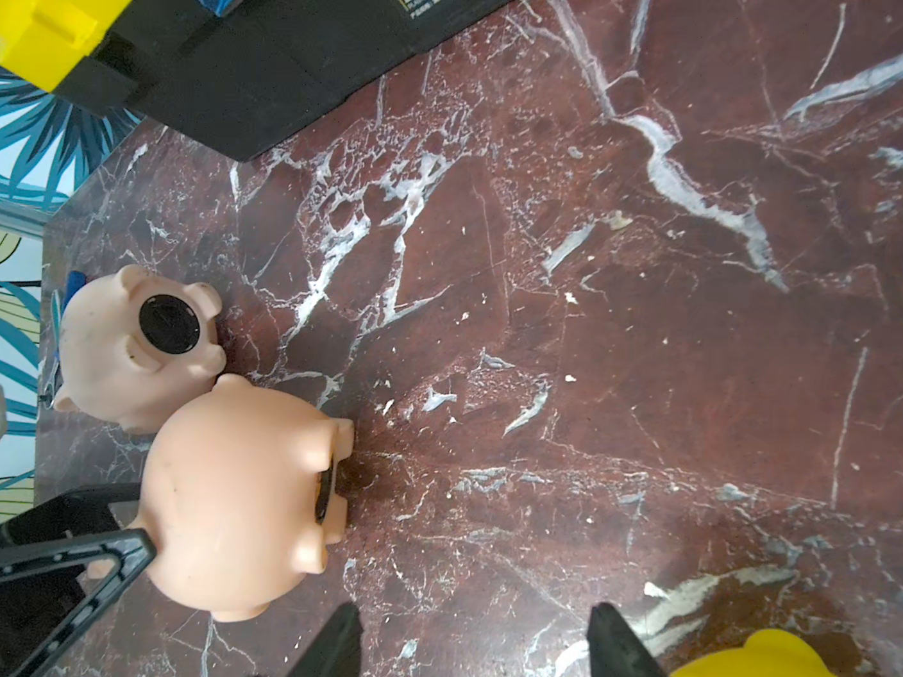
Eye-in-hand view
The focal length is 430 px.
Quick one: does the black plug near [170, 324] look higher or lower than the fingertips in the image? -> Higher
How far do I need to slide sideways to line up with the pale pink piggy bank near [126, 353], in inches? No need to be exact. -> Left 10 inches
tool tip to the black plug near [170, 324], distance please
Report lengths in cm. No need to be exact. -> 35 centimeters
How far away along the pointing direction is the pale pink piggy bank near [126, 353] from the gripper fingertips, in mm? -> 214 millimeters
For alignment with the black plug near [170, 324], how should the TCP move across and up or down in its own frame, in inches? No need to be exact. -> Left 9 inches and down 1 inch
